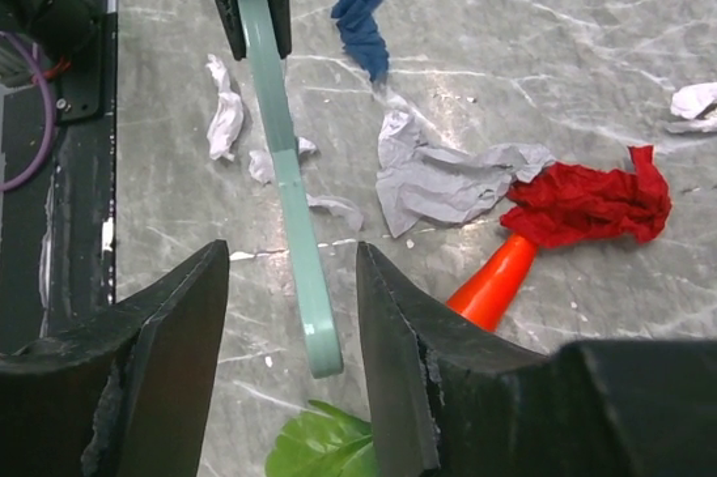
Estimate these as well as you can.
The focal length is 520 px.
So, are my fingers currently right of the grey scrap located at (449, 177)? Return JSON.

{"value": false}

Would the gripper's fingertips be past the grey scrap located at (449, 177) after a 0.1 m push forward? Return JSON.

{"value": false}

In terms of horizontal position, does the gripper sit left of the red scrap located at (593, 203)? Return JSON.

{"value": true}

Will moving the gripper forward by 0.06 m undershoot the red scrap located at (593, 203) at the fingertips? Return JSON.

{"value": true}

